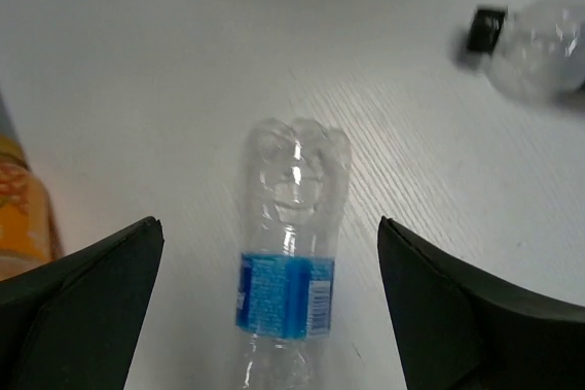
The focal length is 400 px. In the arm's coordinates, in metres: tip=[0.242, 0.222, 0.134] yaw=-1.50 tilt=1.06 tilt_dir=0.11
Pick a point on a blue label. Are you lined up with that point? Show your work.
Blue label: pixel (284, 291)
Where the gripper would land, going straight down: (290, 238)
Gap right in the image ≈ 0.001 m
Gap up in the image ≈ -0.029 m
Image right, in the arm's axes = (cos(yaw), sin(yaw)) = (cos(-1.50), sin(-1.50)) = (0.071, -0.997)
Image up, in the arm's axes = (-sin(yaw), cos(yaw)) = (0.997, 0.071)
Move = gap right · image right + gap up · image up = 0.001 · (0.071, -0.997) + (-0.029) · (0.997, 0.071) = (-0.029, -0.003) m
Target = tip + move = (0.242, 0.222) + (-0.029, -0.003) = (0.213, 0.219) m
Length of the move = √((-0.029)² + (-0.003)²) = 0.029 m
Lined up (within 0.02 m)? 0.029 ≥ 0.02, so no
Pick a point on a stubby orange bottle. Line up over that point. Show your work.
Stubby orange bottle: pixel (3, 232)
Where the gripper would land, going straight down: (290, 238)
Gap right in the image ≈ -0.162 m
Gap up in the image ≈ 0.001 m
Image right, in the arm's axes = (cos(yaw), sin(yaw)) = (cos(-1.50), sin(-1.50)) = (0.071, -0.997)
Image up, in the arm's axes = (-sin(yaw), cos(yaw)) = (0.997, 0.071)
Move = gap right · image right + gap up · image up = -0.162 · (0.071, -0.997) + 0.001 · (0.997, 0.071) = (-0.011, 0.162) m
Target = tip + move = (0.242, 0.222) + (-0.011, 0.162) = (0.231, 0.384) m
Length of the move = √((-0.011)² + 0.162²) = 0.162 m
Lined up before moving (within 0.02 m)? 0.162 ≥ 0.02, so no
